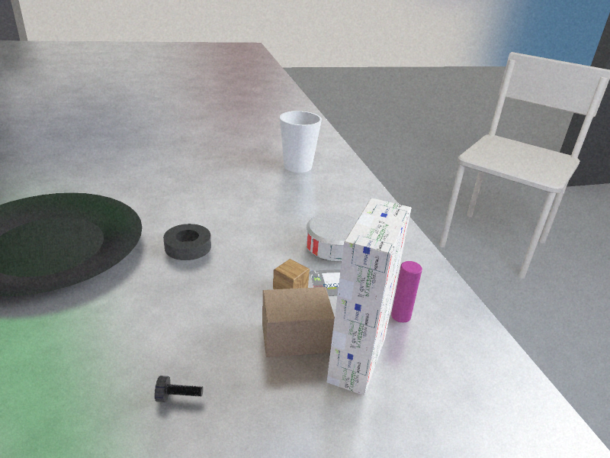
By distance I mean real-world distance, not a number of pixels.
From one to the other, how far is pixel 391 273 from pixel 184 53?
144.4 centimetres

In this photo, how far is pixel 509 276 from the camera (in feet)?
7.27

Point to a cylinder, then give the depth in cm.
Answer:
[406, 291], 56.8 cm

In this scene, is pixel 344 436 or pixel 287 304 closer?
pixel 344 436

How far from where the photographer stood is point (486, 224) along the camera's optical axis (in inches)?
102.25

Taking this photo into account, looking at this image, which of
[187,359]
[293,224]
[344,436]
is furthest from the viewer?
[293,224]

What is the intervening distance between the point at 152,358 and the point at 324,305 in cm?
19.1

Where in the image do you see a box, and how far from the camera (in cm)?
(366, 293), 43.5 cm

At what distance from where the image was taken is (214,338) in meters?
0.55

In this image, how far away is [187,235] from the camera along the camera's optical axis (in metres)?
0.71

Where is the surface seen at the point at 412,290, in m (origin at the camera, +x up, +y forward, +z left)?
(-0.071, 0.568, -0.124)

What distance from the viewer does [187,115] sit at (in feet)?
3.79

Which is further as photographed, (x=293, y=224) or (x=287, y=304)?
(x=293, y=224)

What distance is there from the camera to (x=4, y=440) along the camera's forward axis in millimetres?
433

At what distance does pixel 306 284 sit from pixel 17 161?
2.036 ft

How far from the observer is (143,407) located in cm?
47.1

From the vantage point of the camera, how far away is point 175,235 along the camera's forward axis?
2.265 ft

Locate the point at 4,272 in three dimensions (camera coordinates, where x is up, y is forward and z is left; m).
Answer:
(-0.054, 0.623, 0.380)

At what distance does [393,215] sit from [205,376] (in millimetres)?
251
